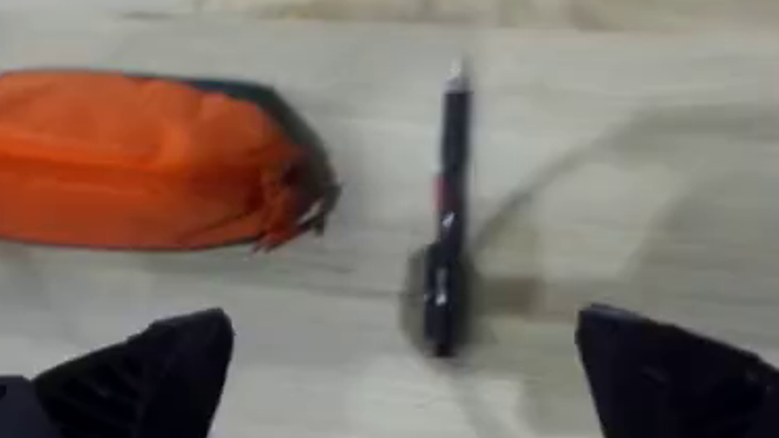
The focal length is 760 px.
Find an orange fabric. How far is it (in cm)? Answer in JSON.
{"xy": [86, 159], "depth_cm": 30.7}
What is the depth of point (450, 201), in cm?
36.4
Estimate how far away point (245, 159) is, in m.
0.32
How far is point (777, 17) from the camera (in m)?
0.33
